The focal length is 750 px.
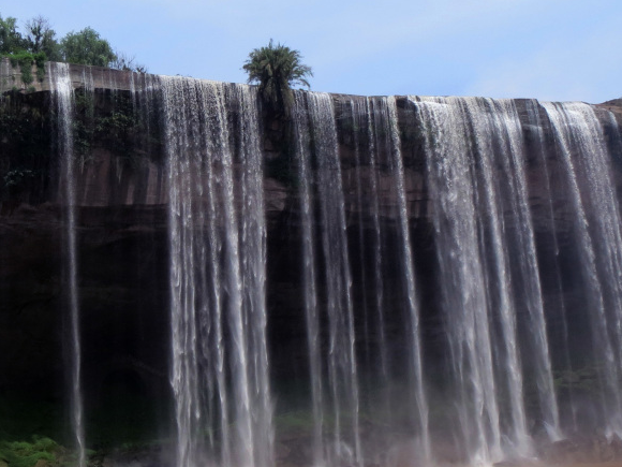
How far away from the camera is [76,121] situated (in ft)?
71.8

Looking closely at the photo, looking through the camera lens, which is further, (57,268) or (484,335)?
(484,335)

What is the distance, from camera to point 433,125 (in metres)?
27.3

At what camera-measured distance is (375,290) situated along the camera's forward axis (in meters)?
26.9

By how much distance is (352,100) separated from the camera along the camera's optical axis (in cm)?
2627

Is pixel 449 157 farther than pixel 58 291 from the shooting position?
Yes

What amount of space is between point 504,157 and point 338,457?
1238 centimetres

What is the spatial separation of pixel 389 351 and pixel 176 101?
11735 mm

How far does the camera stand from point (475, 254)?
27.3m

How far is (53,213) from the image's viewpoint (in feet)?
70.0

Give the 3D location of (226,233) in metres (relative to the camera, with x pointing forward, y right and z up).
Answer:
(23.71, -2.70, 0.00)

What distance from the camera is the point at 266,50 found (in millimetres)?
24950

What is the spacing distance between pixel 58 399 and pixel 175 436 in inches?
152

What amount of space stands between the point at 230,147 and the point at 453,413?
40.0 ft

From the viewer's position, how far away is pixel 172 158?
22940mm

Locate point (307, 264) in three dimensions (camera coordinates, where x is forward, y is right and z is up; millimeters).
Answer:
(25356, -153, -1048)

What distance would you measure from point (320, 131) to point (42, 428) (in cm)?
1313

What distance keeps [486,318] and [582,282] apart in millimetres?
4925

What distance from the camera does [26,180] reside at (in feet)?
69.0

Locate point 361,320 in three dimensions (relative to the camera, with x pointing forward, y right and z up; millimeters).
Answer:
(27035, 1782, -3101)

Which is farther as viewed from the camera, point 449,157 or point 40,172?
point 449,157
